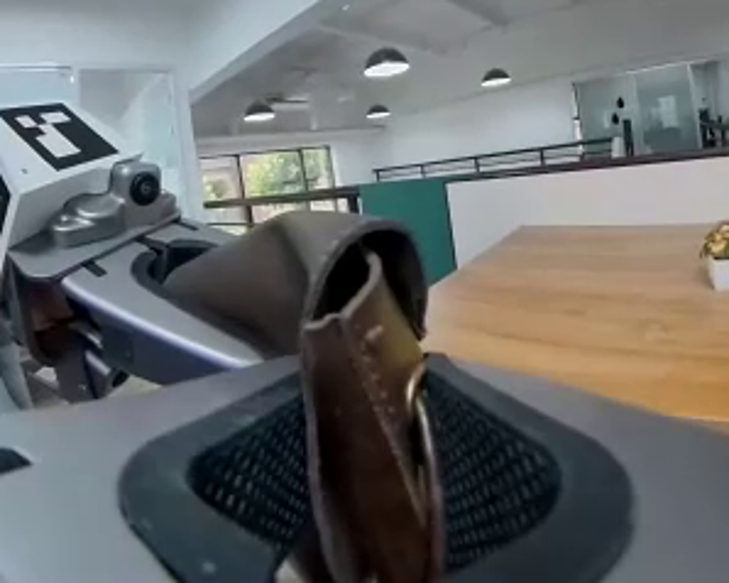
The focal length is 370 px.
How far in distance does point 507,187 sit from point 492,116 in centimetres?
524.1

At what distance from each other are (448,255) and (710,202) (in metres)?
1.124

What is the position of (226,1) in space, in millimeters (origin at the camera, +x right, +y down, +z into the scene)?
(-1273, -2376, 2421)

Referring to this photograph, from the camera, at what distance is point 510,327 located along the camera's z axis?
71.3 centimetres

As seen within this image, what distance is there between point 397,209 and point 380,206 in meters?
0.122

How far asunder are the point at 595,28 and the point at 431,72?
9.706 ft

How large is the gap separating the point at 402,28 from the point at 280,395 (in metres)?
6.022

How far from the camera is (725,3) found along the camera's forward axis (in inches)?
111.48

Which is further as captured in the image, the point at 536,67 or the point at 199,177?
the point at 536,67

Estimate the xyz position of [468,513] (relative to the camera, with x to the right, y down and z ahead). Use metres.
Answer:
(0.025, 0.059, 0.095)

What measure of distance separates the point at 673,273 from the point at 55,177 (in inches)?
41.68

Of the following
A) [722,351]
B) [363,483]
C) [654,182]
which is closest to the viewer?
[363,483]

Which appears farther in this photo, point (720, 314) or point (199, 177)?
point (199, 177)

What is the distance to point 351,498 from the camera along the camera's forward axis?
0.110 metres

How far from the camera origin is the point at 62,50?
2.216m

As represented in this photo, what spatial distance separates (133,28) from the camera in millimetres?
2532

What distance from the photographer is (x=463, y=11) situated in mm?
4152

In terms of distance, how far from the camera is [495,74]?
204.93 inches

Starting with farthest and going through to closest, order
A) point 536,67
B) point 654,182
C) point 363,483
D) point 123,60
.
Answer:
1. point 536,67
2. point 123,60
3. point 654,182
4. point 363,483

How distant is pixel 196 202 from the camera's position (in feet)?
11.198

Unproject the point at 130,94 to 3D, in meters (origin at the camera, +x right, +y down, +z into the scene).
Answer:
(-2.402, -1.787, 3.012)

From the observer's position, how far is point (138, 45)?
103.33 inches

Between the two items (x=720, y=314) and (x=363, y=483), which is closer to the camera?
(x=363, y=483)
